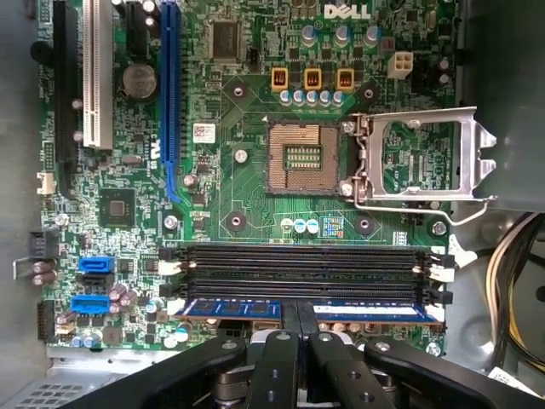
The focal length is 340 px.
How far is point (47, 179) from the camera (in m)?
0.20
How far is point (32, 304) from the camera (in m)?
0.20
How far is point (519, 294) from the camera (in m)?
0.20
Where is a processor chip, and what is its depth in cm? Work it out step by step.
Pixel: (226, 38)
Opposite edges: (224, 60), (226, 21)
Span in pixels = sqrt((226 - 224)^2 + (60 - 21)^2) = 39 px
Physical span: about 2.2 cm
Depth = focal length * physical span / span in pixels = 340 * 2.2 / 39 = 19.2 cm
